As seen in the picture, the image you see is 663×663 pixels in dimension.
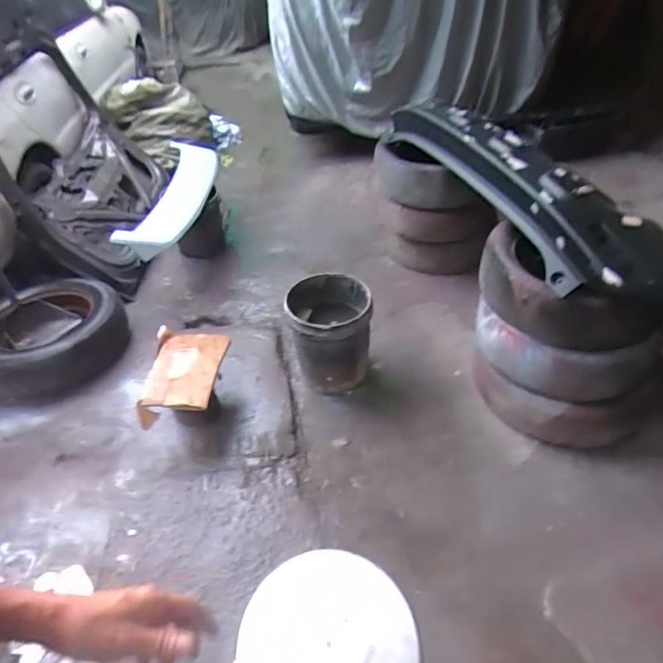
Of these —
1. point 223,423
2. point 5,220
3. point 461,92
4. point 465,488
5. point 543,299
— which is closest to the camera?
point 543,299

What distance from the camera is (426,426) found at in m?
1.67

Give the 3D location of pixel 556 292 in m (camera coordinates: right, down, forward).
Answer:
(0.623, -0.108, 1.330)

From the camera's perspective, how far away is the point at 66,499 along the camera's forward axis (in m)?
1.45

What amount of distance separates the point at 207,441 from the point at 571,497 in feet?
3.77

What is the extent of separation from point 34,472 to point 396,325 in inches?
54.81

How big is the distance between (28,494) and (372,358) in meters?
1.23

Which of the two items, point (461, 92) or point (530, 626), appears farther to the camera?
point (461, 92)

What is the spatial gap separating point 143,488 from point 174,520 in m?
0.14

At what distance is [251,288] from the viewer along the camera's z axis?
230.5 centimetres

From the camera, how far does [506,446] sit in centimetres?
155.6

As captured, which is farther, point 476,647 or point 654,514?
point 654,514

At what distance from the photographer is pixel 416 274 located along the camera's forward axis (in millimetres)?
2227

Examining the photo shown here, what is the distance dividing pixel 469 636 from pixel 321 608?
3.985ft

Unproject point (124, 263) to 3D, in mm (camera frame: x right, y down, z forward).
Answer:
(-915, -299, 2119)

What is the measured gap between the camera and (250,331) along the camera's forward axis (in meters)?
2.00

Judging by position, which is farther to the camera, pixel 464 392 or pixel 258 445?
pixel 464 392

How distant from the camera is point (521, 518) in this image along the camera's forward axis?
4.544 ft

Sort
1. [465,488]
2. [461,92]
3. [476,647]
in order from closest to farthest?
1. [476,647]
2. [465,488]
3. [461,92]

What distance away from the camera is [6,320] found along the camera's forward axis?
191.2cm

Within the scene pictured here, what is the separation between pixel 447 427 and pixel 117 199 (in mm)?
2012

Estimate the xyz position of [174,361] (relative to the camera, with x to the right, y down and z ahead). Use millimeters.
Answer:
(-520, 100, 1583)

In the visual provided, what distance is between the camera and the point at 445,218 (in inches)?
78.93
